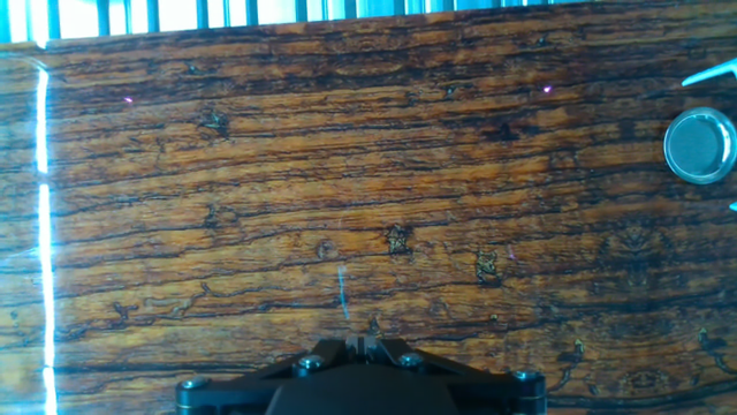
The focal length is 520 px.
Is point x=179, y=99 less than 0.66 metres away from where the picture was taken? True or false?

True.

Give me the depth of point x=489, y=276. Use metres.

About 0.436 metres.

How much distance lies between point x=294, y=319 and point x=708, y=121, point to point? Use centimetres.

About 38.1 centimetres.

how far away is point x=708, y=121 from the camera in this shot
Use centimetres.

About 43.2 centimetres.

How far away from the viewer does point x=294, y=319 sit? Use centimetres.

About 43.3 centimetres.

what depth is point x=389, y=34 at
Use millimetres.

About 429 millimetres.

